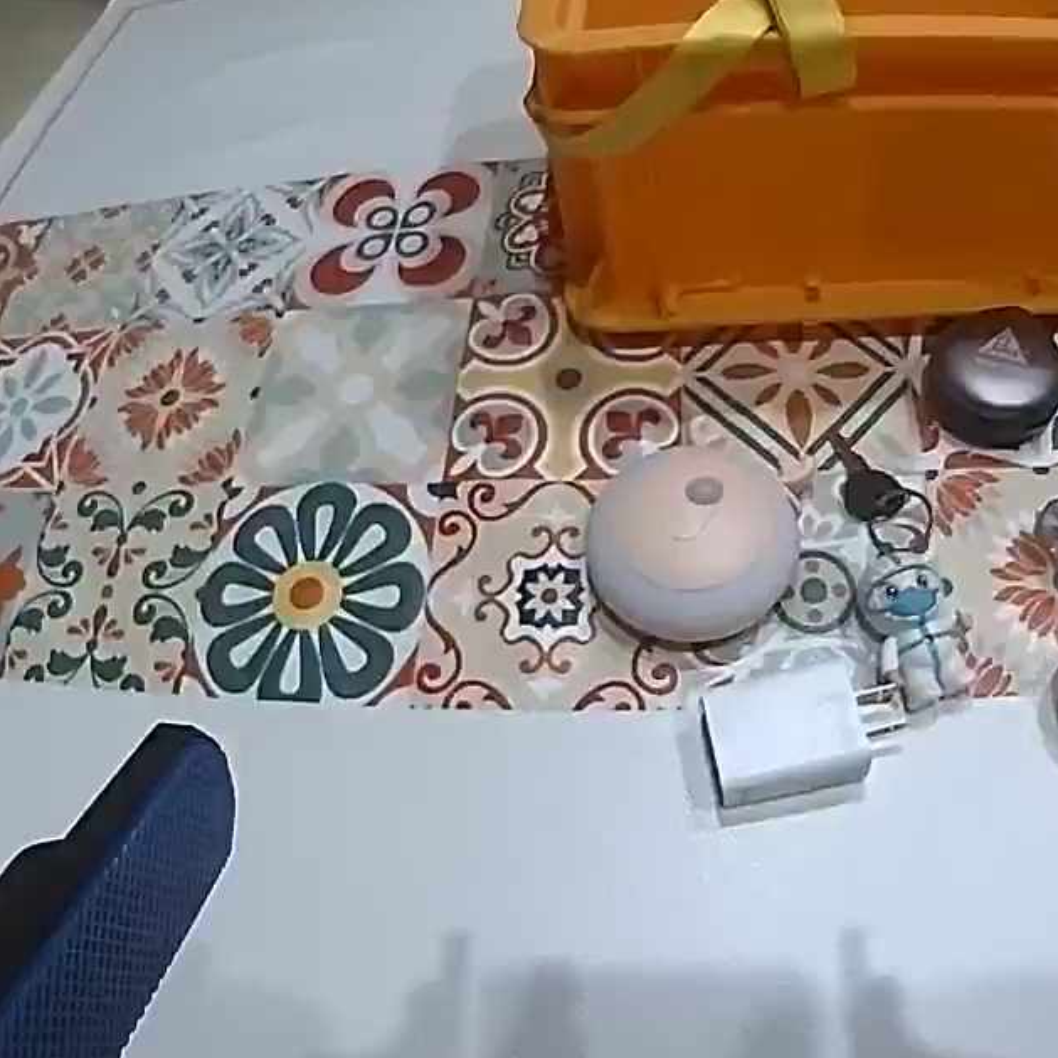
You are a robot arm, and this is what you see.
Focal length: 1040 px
(1) Suppose someone pokes the pale round dome so it slides right in the picture; does it go away from the centre or toward the centre of the frame?
Solution: Away from the centre.
(2) Measuring distance in pixels from the image's bottom edge, which of the white charger or the pale round dome is closer?
Solution: The white charger.
